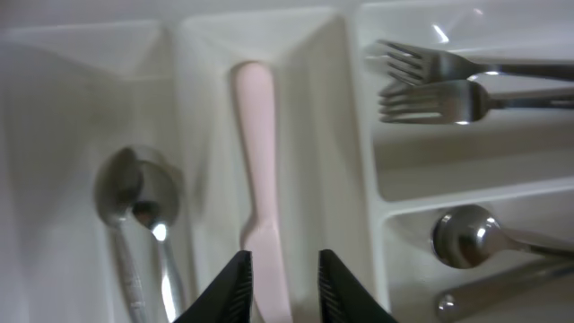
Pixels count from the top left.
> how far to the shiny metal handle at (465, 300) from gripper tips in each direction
11.6 centimetres to the right, 9.1 centimetres down and 5.8 centimetres forward, relative to the hand.
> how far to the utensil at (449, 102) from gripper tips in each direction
9.9 centimetres to the right, 2.7 centimetres up and 10.4 centimetres forward, relative to the hand.
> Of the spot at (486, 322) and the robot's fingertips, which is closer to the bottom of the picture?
The spot at (486, 322) is closer to the bottom edge than the robot's fingertips.
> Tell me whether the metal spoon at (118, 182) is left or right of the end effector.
Hmm, left.
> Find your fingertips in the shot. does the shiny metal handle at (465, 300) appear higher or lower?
In the shot, the shiny metal handle at (465, 300) appears lower than the fingertips.
